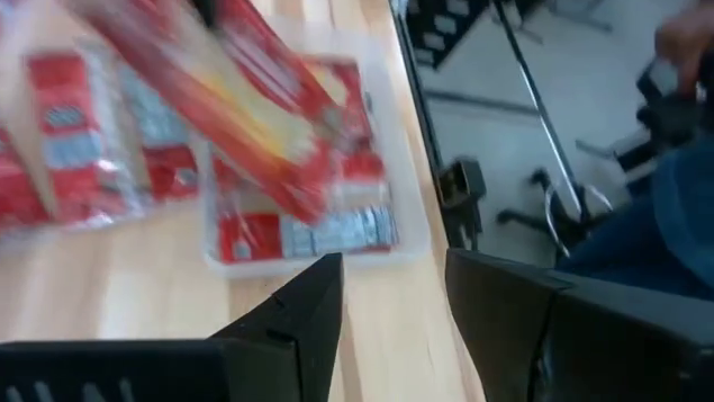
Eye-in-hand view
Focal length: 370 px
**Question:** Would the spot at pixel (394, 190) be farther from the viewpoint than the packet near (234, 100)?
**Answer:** yes

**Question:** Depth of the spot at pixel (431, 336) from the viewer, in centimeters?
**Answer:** Somewhere near 39.4 centimeters.

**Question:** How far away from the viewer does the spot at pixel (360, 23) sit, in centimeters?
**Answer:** 54.0 centimeters.

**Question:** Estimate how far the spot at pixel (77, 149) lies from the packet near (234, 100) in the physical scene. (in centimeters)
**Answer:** About 17.5 centimeters, straight-line.

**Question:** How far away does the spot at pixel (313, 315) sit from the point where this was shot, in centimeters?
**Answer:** The camera is 7.4 centimeters from the spot at pixel (313, 315).

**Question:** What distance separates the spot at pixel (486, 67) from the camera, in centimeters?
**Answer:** It's 225.6 centimeters away.

